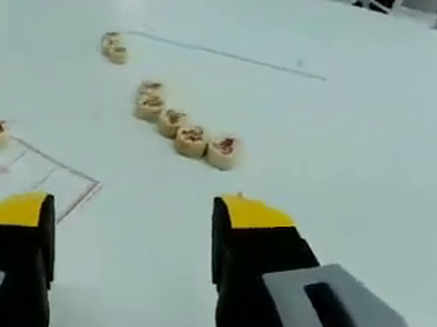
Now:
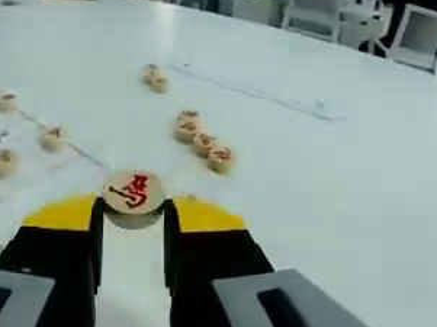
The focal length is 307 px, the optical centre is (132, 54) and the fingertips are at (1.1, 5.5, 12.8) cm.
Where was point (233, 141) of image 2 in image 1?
[205, 117]
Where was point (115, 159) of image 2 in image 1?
[68, 149]
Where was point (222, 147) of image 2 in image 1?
[193, 125]
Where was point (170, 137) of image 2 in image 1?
[132, 115]
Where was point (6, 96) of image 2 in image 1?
out of view
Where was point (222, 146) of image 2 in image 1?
[193, 124]
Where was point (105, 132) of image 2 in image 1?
[56, 118]
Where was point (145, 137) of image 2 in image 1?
[104, 117]
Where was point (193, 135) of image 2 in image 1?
[158, 112]
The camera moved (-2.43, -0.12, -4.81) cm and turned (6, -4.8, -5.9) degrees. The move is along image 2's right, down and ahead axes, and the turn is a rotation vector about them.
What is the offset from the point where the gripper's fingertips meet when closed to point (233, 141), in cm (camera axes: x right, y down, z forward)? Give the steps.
Match in image 1: (205, 117)
Lens distortion: too large to triangulate
Depth ~ 30.7 cm
Right of the camera ~ 10.9 cm
Down from the camera ~ 9.3 cm
Offset = (right, down, depth) - fingertips = (10.9, 9.3, 30.7) - (1.1, 5.5, 12.8) = (9.8, 3.8, 17.9) cm
Between the fingers? no
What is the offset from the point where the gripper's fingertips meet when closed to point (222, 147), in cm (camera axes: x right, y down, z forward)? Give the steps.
Match in image 1: (193, 125)
Lens distortion: too large to triangulate
Depth ~ 27.3 cm
Right of the camera ~ 8.6 cm
Down from the camera ~ 8.8 cm
Offset = (right, down, depth) - fingertips = (8.6, 8.8, 27.3) - (1.1, 5.5, 12.8) = (7.5, 3.3, 14.5) cm
Between the fingers? no
